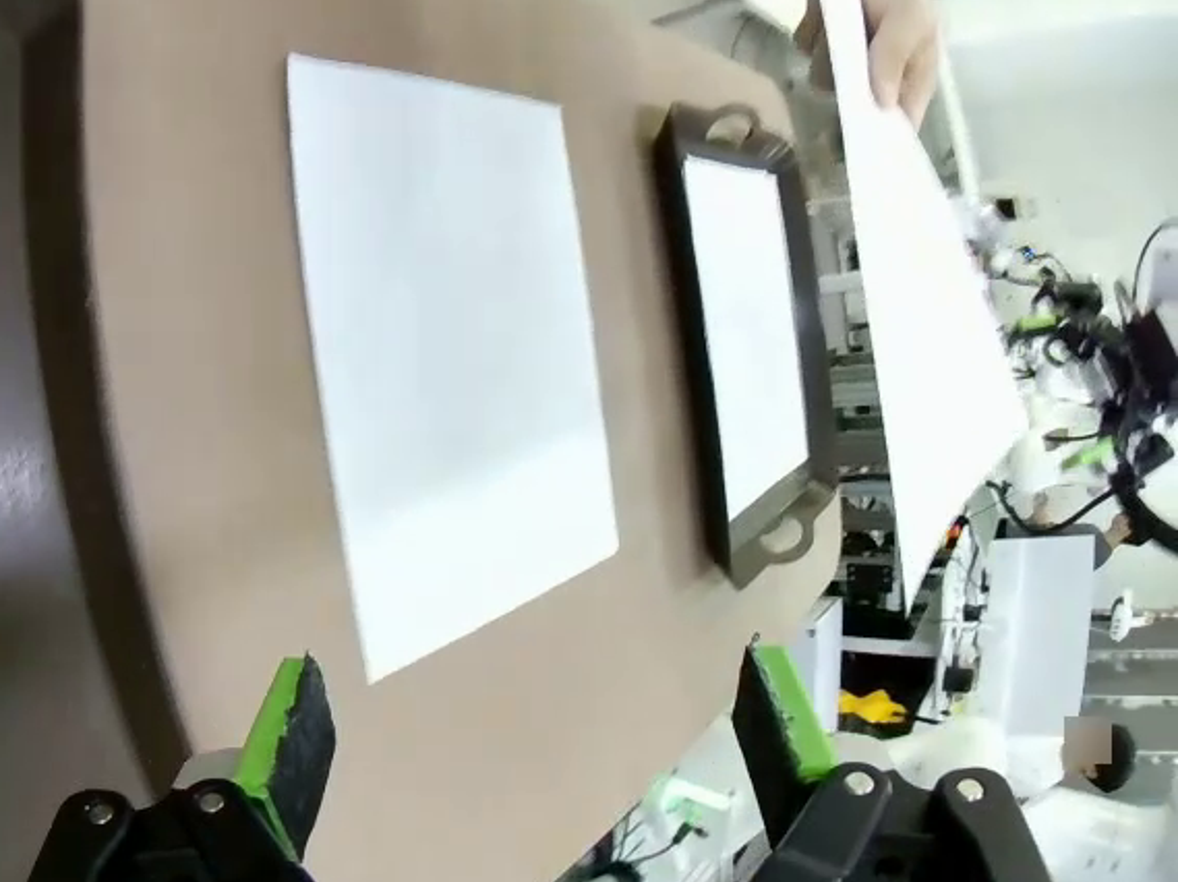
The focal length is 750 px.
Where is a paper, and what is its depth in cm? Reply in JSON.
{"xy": [435, 201], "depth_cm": 37.8}
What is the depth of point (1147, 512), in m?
0.38
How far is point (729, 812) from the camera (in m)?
0.76
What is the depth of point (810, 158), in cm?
329.0
